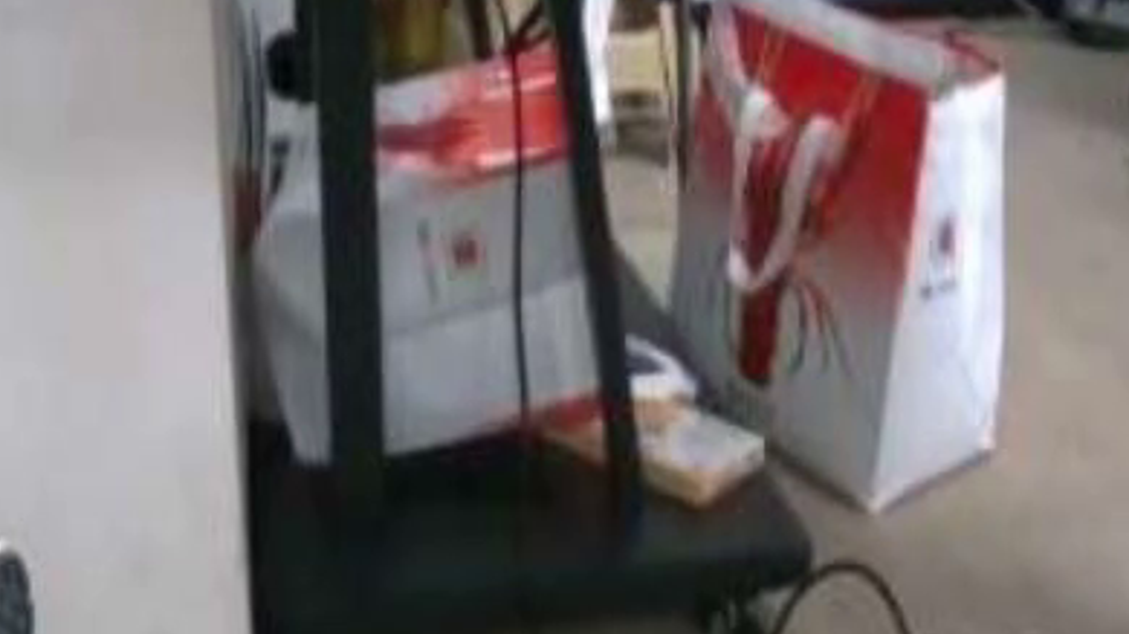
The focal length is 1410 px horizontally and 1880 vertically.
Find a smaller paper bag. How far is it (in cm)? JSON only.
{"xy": [849, 233], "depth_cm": 122.7}
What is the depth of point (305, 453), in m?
1.10
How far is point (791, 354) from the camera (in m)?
1.30
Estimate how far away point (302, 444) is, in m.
1.10
